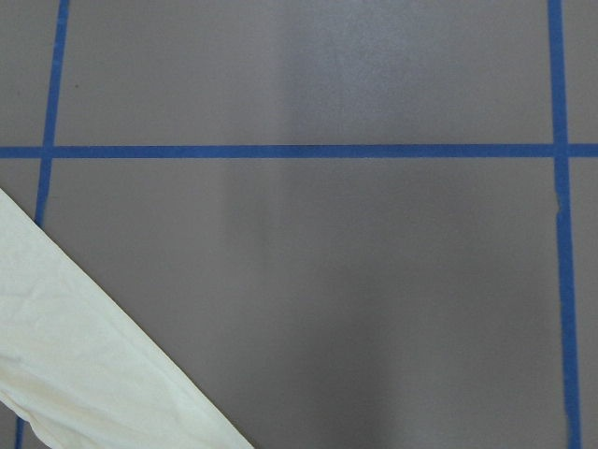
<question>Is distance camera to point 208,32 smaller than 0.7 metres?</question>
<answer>Yes</answer>
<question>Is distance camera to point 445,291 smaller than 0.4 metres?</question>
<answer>Yes</answer>
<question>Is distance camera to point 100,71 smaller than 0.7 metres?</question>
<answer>Yes</answer>
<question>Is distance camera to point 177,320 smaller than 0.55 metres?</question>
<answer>Yes</answer>
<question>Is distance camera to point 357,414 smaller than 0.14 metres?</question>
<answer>No</answer>
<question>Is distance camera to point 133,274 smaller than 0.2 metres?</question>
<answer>No</answer>
